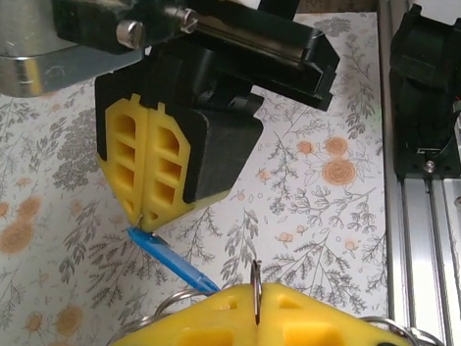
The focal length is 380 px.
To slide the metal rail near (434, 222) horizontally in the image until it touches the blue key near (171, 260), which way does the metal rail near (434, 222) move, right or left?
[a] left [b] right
[a]
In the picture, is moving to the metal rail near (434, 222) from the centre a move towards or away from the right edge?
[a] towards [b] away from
[a]
